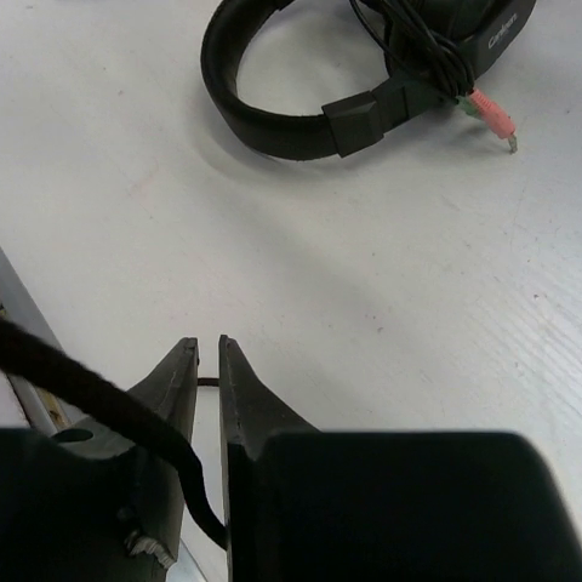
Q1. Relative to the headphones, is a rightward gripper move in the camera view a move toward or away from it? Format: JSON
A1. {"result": "toward"}

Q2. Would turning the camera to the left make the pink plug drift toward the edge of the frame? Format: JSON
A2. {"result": "yes"}

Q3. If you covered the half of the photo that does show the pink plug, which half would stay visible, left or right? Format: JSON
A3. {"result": "left"}

